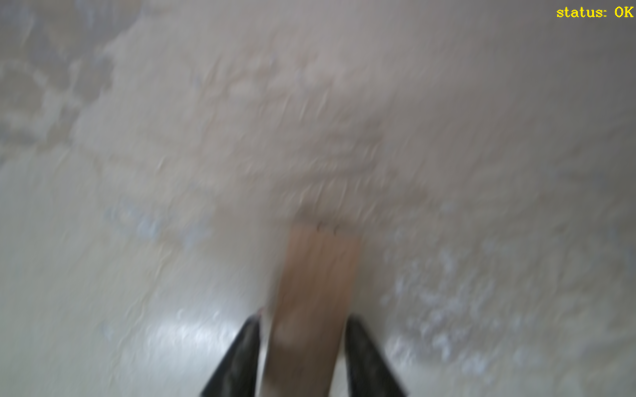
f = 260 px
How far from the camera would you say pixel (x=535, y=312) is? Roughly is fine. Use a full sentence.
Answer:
The camera is separated from pixel (x=535, y=312) by 11 centimetres.
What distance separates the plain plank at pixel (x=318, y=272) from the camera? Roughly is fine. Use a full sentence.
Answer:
The z-distance from the camera to the plain plank at pixel (x=318, y=272) is 9 centimetres.
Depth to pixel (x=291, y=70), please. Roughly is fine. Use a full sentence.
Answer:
Pixel (x=291, y=70) is at a depth of 10 centimetres.
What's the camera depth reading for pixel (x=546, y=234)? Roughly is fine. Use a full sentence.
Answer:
Pixel (x=546, y=234) sits 10 centimetres from the camera.
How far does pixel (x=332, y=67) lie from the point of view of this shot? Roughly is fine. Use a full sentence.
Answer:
Judging by eye, pixel (x=332, y=67) is 10 centimetres from the camera.
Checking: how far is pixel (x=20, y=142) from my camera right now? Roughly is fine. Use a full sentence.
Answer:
The camera sees pixel (x=20, y=142) at a depth of 10 centimetres.
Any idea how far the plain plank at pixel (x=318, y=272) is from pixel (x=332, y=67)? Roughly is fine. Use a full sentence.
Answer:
Between the plain plank at pixel (x=318, y=272) and pixel (x=332, y=67), the distance is 7 centimetres.
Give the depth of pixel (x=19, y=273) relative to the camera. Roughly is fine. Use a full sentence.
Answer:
Along the camera's viewing axis, pixel (x=19, y=273) is 11 centimetres out.
